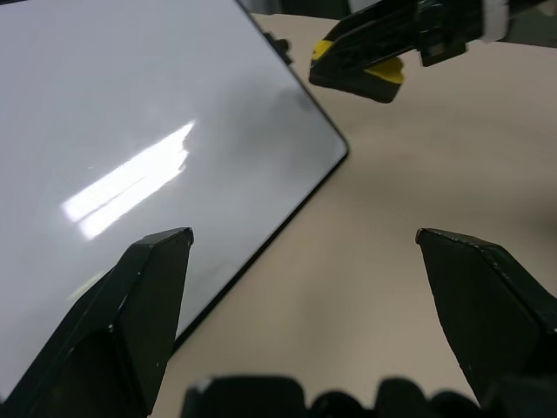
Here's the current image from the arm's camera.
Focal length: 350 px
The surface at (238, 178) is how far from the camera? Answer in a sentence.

Measured from the camera, the surface at (238, 178) is 240 millimetres away.

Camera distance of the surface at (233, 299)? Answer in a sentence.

From the lens, the surface at (233, 299) is about 200 millimetres away.

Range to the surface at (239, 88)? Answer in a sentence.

The surface at (239, 88) sits 257 millimetres from the camera.

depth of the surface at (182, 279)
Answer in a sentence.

The distance from the camera to the surface at (182, 279) is 96 millimetres.

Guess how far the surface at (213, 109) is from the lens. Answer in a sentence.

The depth of the surface at (213, 109) is 242 millimetres.

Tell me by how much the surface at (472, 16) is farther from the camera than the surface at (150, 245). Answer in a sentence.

How much farther the surface at (472, 16) is than the surface at (150, 245) from the camera: 106 millimetres.

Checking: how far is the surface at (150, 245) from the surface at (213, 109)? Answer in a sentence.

The distance from the surface at (150, 245) to the surface at (213, 109) is 184 millimetres.

